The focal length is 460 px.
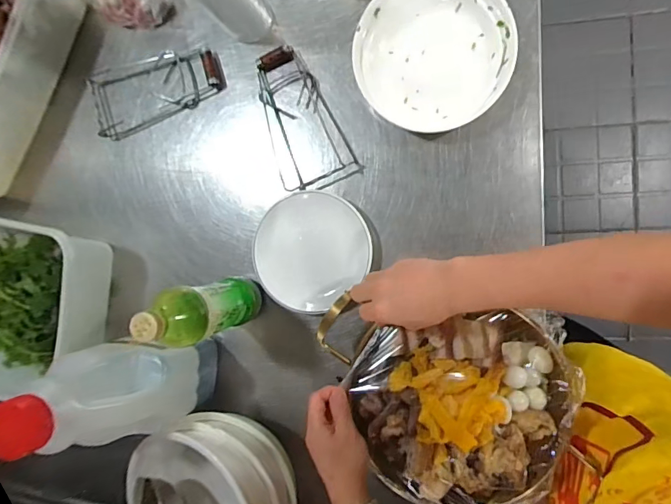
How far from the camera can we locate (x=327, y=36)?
0.629m

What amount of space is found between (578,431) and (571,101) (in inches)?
40.16

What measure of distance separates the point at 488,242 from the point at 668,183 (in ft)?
3.167

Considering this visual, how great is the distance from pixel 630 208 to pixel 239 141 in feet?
3.643

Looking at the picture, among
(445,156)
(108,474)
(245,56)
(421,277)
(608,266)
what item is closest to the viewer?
(608,266)

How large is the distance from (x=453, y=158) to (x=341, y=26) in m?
0.234

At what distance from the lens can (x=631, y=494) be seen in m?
0.429

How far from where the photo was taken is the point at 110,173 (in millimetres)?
727

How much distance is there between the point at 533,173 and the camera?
1.873 feet

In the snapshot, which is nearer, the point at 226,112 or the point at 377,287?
the point at 377,287

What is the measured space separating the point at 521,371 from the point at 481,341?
0.063 metres

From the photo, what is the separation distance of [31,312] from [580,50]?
1.412 metres

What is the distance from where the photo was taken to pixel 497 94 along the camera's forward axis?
0.561m

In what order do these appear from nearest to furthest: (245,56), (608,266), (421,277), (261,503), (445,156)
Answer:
(608,266) < (421,277) < (261,503) < (445,156) < (245,56)

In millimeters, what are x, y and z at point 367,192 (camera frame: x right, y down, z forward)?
(45, -80, 621)

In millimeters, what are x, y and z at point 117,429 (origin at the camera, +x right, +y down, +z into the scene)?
(-238, 195, 531)

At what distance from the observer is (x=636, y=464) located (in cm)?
45.5

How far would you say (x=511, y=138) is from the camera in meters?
0.577

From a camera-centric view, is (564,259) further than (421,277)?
No

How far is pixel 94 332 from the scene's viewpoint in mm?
687

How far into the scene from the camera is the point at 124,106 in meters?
0.711

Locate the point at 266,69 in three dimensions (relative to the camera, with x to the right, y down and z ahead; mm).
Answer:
(-92, -249, 640)
